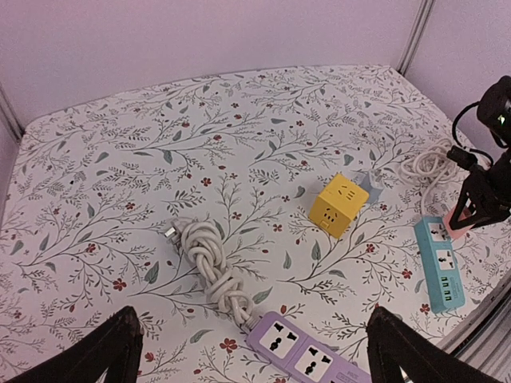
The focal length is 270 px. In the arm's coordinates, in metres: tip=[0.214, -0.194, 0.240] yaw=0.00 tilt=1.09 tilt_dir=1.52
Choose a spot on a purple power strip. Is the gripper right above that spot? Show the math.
Purple power strip: at (307, 359)
Spot straight below the gripper: (233, 353)
Offset right in the picture ≈ 0.080 m
Offset up in the picture ≈ -0.009 m
Picture right, in the arm's axes = (cos(yaw), sin(yaw)) = (cos(0.00), sin(0.00)) = (1.000, 0.000)
Picture up, in the arm's axes = (-sin(yaw), cos(yaw)) = (0.000, 1.000)
Move = offset right · picture right + offset up · picture up = 0.080 · (1.000, 0.000) + (-0.009) · (0.000, 1.000) = (0.080, -0.009) m
New position = tip + move = (0.214, -0.194) + (0.080, -0.009) = (0.294, -0.203) m
Length of the move = √(0.080² + (-0.009)²) = 0.081 m
Lined up (within 0.02 m)? 0.081 ≥ 0.02, so no
